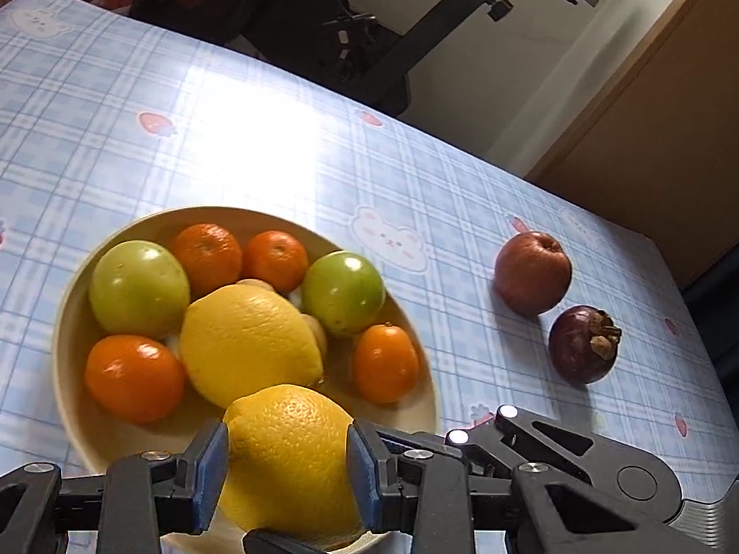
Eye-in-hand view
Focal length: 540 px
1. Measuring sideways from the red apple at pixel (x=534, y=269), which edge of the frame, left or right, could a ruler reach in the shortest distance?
right
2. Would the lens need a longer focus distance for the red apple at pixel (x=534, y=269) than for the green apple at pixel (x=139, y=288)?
yes
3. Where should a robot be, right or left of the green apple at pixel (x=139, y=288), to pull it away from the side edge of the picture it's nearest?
right
